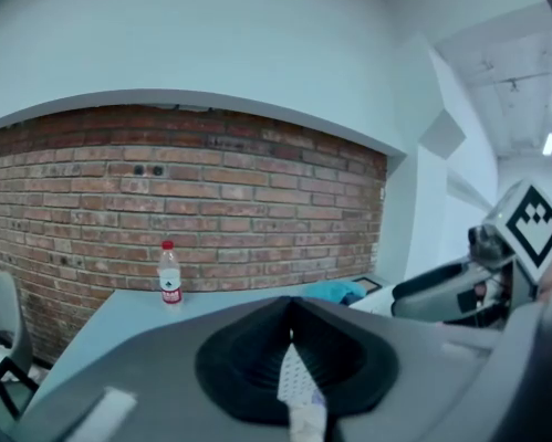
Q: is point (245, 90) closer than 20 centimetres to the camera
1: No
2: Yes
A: 1
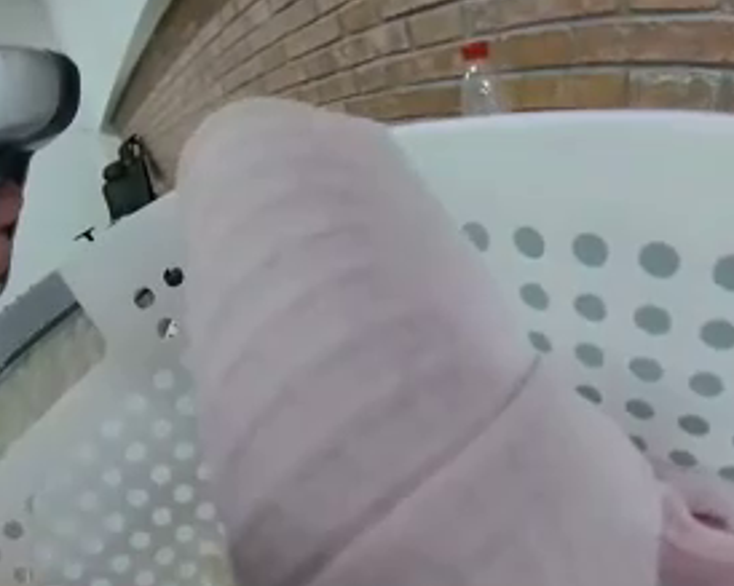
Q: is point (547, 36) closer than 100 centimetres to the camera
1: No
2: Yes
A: 2
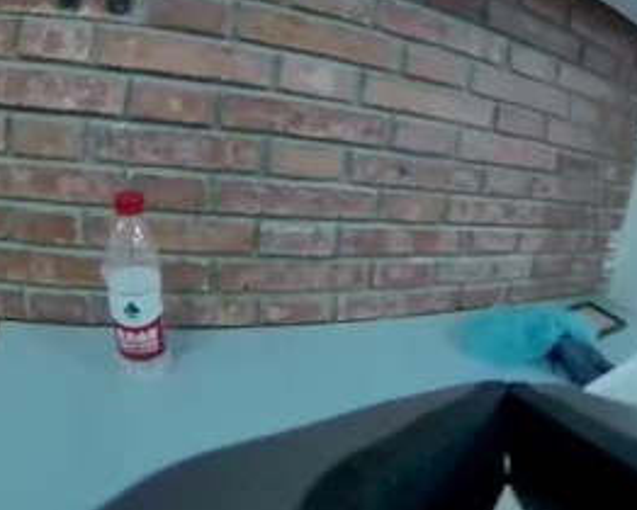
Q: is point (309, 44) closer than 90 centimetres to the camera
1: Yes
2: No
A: 1
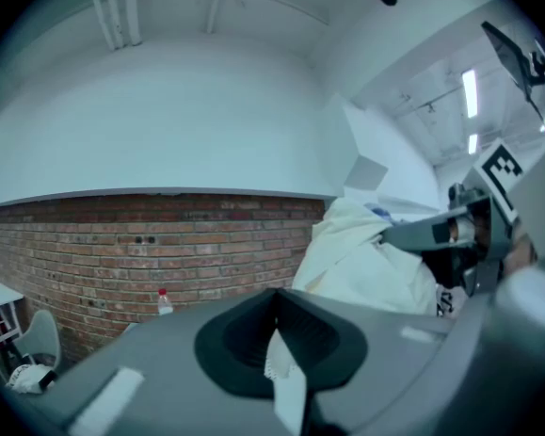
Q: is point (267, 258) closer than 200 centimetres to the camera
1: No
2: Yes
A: 2
